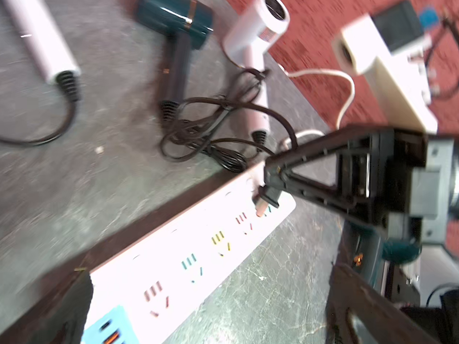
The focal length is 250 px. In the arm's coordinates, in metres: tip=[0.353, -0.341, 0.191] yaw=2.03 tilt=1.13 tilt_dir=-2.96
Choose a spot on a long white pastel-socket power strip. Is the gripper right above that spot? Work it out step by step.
Long white pastel-socket power strip: pixel (153, 284)
Where the gripper would land: (123, 297)
Offset right in the image ≈ 0.025 m
Offset up in the image ≈ 0.009 m
Image right, in the arm's axes = (cos(yaw), sin(yaw)) = (cos(2.03), sin(2.03)) = (-0.443, 0.896)
Image up, in the arm's axes = (-sin(yaw), cos(yaw)) = (-0.896, -0.443)
Move = offset right * image right + offset up * image up = 0.025 * (-0.443, 0.896) + 0.009 * (-0.896, -0.443) = (-0.019, 0.018) m
Goal = tip + move = (0.353, -0.341) + (-0.019, 0.018) = (0.334, -0.323) m
Length of the move = sqrt((-0.019)^2 + 0.018^2) = 0.026 m
Lined up (within 0.02 m)? 0.026 >= 0.02, so no
